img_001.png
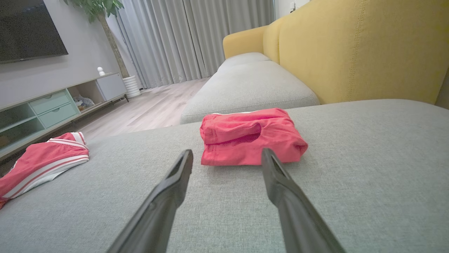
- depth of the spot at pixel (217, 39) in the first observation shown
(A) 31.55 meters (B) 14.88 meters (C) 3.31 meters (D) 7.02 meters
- C
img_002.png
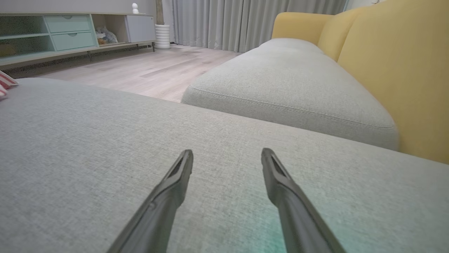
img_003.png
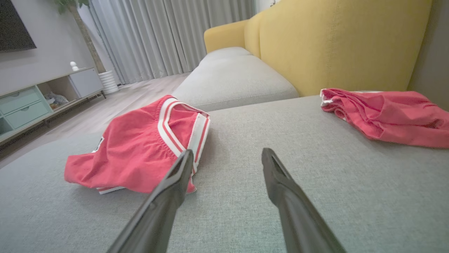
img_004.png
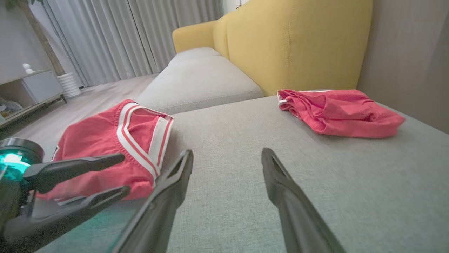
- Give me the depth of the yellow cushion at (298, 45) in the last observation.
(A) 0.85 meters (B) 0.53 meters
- B
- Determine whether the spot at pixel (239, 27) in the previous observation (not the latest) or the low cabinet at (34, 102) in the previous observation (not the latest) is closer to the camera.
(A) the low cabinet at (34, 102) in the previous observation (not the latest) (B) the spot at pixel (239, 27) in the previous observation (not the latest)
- A
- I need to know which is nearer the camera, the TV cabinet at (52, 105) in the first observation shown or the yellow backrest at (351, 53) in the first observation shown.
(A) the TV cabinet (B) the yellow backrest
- B
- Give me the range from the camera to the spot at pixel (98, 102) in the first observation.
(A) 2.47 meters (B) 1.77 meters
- A
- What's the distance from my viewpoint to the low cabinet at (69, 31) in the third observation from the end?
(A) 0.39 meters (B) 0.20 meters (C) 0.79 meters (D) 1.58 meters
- D
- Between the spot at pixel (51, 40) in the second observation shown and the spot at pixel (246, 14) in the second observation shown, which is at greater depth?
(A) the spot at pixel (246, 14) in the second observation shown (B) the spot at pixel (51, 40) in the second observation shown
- A
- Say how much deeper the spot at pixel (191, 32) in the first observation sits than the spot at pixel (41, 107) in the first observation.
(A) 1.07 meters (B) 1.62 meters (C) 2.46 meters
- B
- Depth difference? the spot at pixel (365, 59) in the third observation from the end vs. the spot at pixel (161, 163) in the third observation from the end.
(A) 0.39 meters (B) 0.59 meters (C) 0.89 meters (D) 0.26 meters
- B
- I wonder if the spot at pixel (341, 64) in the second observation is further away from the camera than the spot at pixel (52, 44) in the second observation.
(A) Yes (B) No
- B
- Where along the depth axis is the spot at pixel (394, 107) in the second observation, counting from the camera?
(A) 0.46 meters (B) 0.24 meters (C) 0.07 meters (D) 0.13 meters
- A
